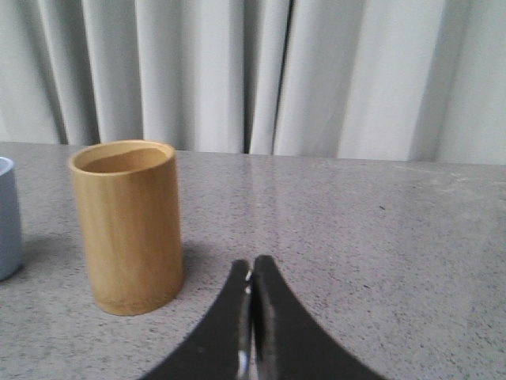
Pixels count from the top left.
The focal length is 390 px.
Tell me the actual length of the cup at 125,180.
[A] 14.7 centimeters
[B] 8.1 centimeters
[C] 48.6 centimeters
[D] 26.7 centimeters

A

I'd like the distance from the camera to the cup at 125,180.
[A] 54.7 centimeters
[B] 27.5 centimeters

B

